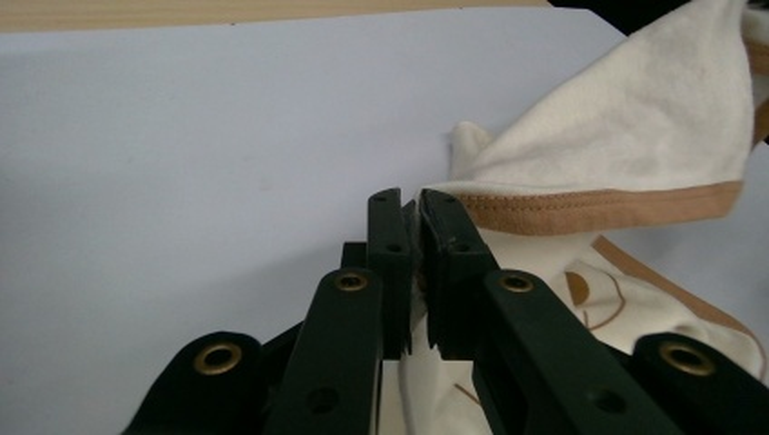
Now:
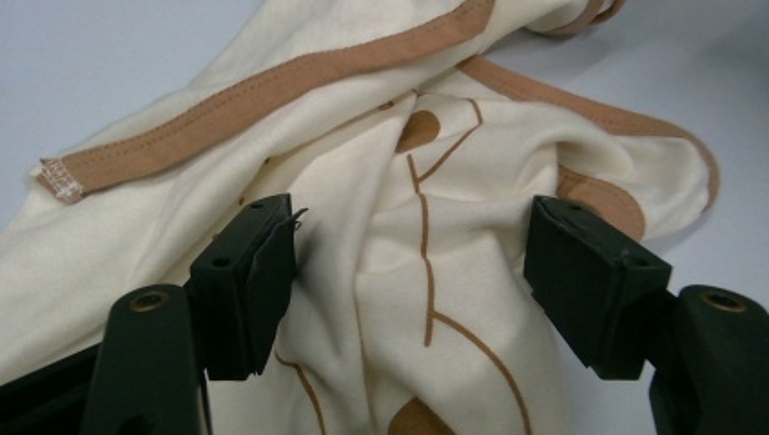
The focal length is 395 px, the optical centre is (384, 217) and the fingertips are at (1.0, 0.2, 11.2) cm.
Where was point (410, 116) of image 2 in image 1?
[566, 275]
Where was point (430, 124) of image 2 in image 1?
[579, 284]
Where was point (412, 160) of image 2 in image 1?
[587, 316]
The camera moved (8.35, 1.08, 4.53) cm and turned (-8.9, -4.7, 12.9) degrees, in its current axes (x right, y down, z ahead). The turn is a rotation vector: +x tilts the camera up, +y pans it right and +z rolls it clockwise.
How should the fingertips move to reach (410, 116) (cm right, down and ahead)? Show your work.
Same point in image 1: (566, 275)
Lens distortion: small
Without the rotation = (566, 275) rotated by (8.9, 4.7, -12.9) degrees = (608, 167)
Shift in x = 608 - 410 = 198 px
Pixels from centre = 608 - 384 = 224 px
Depth = (focal length * move right - pixels from centre * move ahead) / shift = (395 * 8.35 - 224 * 4.53) / 198 = (3298.25 - 1014.72) / 198 = 2283.53 / 198 = 11.5 cm
Right of the camera = (x - centre x) * depth / focal length = (410 - 384) * 11.5 / 395 = 0.8 cm
Down from the camera = (y - centre y) * depth / focal length = (116 - 217) * 11.5 / 395 = -2.9 cm
Offset = (right, down, depth) - fingertips = (0.8, -2.9, 11.5) - (1.0, 0.2, 11.2) = (-0.2, -3.1, 0.3) cm
Would the fingertips close on that exact spot? no
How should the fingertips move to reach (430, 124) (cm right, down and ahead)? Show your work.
Same point in image 1: (579, 284)
Lens distortion: small
Without the rotation = (579, 284) rotated by (8.9, 4.7, -12.9) degrees = (623, 174)
Shift in x = 623 - 430 = 193 px
Pixels from centre = 623 - 384 = 239 px
Depth = (focal length * move right - pixels from centre * move ahead) / shift = (395 * 8.35 - 239 * 4.53) / 193 = (3298.25 - 1082.67) / 193 = 2215.58 / 193 = 11.5 cm
Right of the camera = (x - centre x) * depth / focal length = (430 - 384) * 11.5 / 395 = 1.3 cm
Down from the camera = (y - centre y) * depth / focal length = (124 - 217) * 11.5 / 395 = -2.7 cm
Offset = (right, down, depth) - fingertips = (1.3, -2.7, 11.5) - (1.0, 0.2, 11.2) = (0.3, -2.9, 0.3) cm
Would the fingertips close on that exact spot? no
